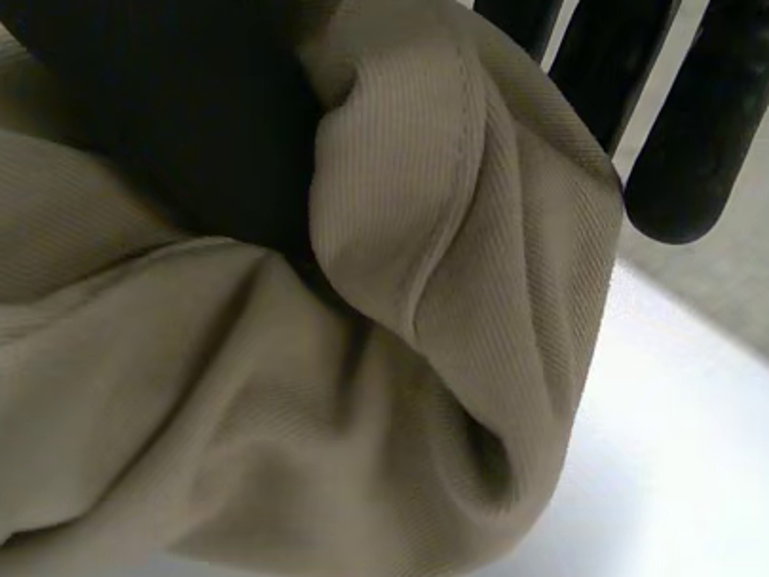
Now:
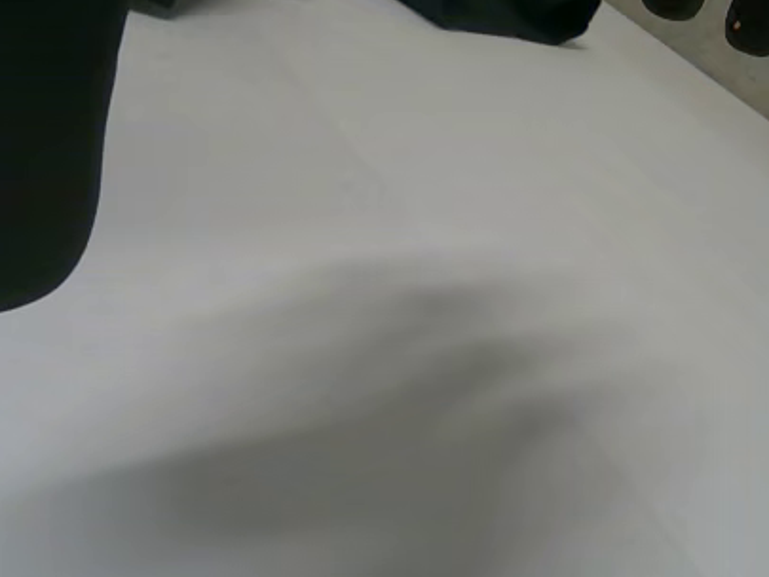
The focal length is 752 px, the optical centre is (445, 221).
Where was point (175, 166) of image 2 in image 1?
out of view
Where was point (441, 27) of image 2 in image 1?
out of view
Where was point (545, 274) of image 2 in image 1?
out of view
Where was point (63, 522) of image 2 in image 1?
out of view
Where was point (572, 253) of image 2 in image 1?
out of view
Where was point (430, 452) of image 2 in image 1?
out of view
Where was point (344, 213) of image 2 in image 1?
out of view
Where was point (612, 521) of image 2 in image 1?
out of view
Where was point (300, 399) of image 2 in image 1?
out of view
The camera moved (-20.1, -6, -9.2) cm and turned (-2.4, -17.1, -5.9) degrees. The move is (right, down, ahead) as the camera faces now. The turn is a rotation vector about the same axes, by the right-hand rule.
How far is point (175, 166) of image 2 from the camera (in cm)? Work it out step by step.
Same point in image 1: out of view, so can't triangulate
Depth by eye ≈ 25.7 cm
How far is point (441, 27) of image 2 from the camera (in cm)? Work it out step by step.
Same point in image 1: out of view, so can't triangulate
Depth by eye ≈ 48.9 cm
